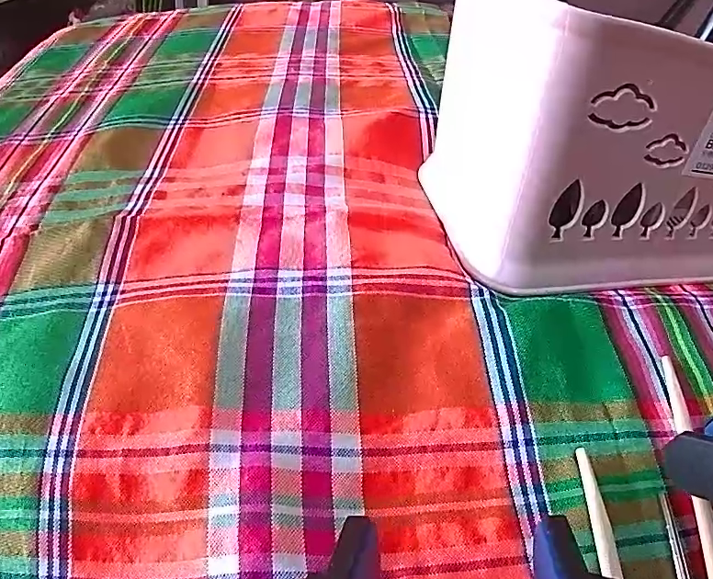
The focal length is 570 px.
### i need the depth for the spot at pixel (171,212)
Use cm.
Roughly 22.8 cm from the viewpoint.

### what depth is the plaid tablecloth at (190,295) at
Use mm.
Close to 193 mm.

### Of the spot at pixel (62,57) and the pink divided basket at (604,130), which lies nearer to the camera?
The pink divided basket at (604,130) is nearer the lens.

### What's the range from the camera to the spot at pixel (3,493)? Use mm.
Its depth is about 136 mm.

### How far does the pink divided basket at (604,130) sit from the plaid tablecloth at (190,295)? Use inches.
Best guess: 5.9 in.

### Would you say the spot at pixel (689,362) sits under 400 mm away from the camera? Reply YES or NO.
YES

